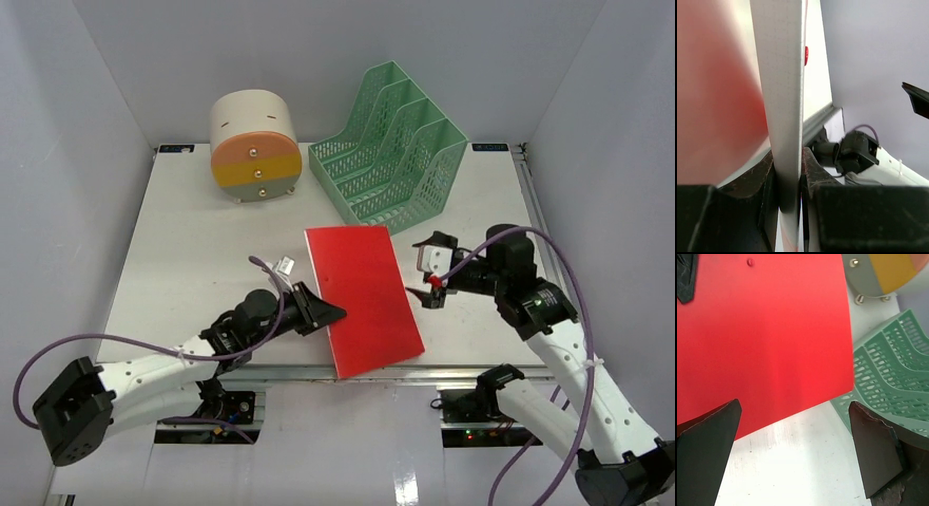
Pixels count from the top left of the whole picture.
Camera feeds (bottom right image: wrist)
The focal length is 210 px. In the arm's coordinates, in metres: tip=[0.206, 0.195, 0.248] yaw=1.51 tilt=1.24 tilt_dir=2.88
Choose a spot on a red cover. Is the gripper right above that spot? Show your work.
Red cover: pixel (740, 332)
Spot straight below the gripper: (747, 421)
Gap right in the image ≈ -0.028 m
Gap up in the image ≈ 0.093 m
Image right, in the arm's axes = (cos(yaw), sin(yaw)) = (cos(1.51), sin(1.51)) = (0.061, 0.998)
Image up, in the arm's axes = (-sin(yaw), cos(yaw)) = (-0.998, 0.061)
Move = gap right × image right + gap up × image up = -0.028 × (0.061, 0.998) + 0.093 × (-0.998, 0.061) = (-0.095, -0.022) m
Target = tip + move = (0.206, 0.195) + (-0.095, -0.022) = (0.111, 0.173) m
Distance to move = √((-0.095)² + (-0.022)²) = 0.098 m
Lined up (within 0.02 m)? 0.098 ≥ 0.02, so no
